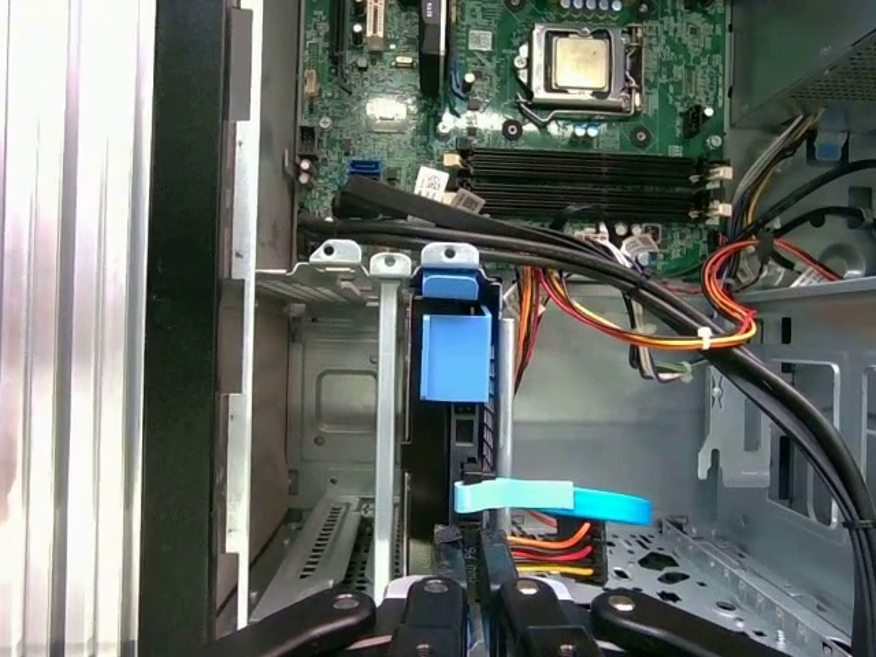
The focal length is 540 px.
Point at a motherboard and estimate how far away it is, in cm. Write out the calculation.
Pixel: (542, 108)
Edge pixels: (300, 136), (722, 136)
Apparent size = 722 − 300 = 422 px
Physical size ≈ 24.2 cm
Distance = focal length × physical size / apparent size = 540 × 24.2 / 422 = 31.0 cm
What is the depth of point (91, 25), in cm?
31.0
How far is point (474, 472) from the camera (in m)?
0.168
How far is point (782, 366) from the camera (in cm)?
32.0
